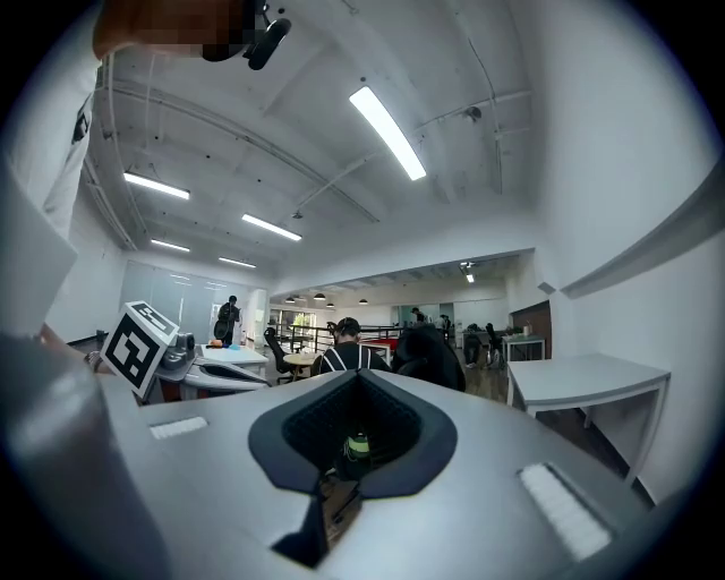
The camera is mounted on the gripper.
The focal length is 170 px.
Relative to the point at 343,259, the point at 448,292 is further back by 0.95 m.
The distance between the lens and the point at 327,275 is 4.22 m.
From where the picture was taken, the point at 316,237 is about 4.70 m away.
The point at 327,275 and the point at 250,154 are 3.00 m apart.
